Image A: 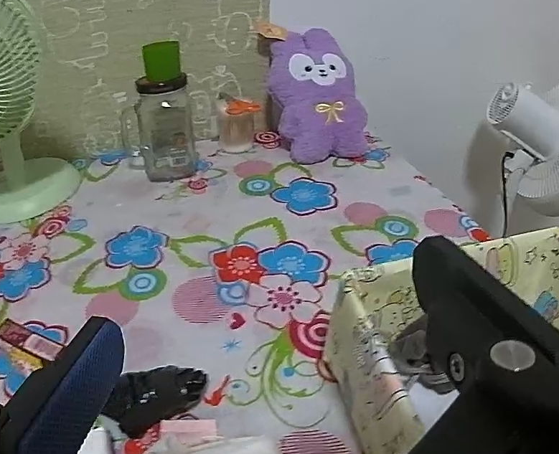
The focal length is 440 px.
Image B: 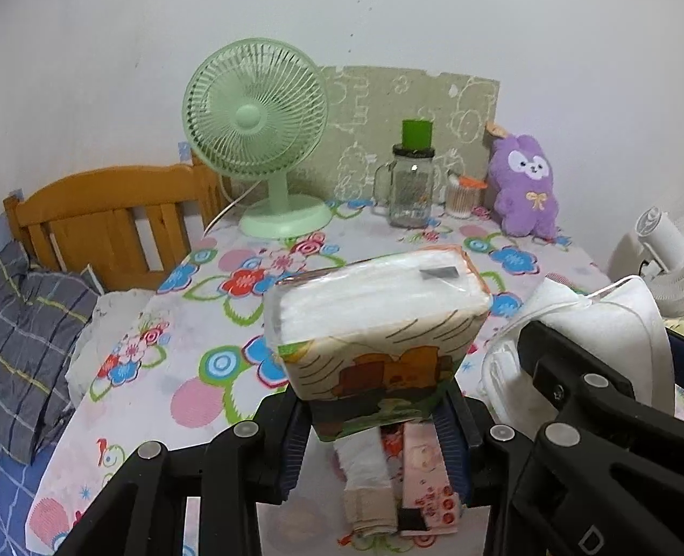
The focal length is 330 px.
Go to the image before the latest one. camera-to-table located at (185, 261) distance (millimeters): 451
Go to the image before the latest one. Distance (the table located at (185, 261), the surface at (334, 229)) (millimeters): 168
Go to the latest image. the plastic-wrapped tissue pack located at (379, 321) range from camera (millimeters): 70
